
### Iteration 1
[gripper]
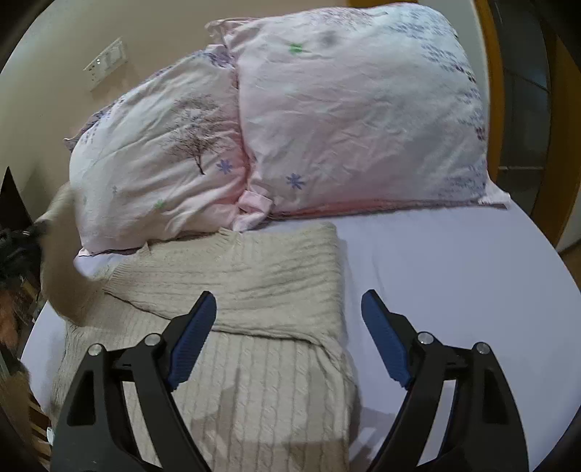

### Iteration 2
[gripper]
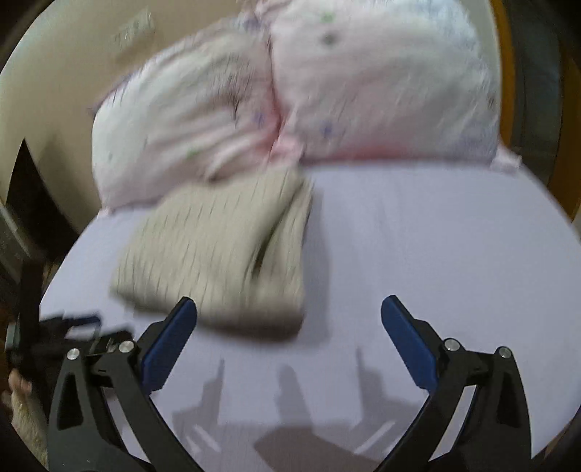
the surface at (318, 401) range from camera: 0.098 m
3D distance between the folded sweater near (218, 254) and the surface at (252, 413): 0.101 m
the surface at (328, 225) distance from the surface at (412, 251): 0.077 m
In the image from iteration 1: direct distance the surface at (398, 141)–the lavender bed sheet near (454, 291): 0.183 m
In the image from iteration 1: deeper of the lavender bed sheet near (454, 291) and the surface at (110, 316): The surface at (110, 316)
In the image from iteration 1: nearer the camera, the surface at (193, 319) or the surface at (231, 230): The surface at (193, 319)
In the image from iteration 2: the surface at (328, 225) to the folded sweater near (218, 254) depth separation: 0.059 m
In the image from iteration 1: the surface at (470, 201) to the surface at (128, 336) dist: 0.505 m
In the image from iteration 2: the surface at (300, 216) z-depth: 0.171 m
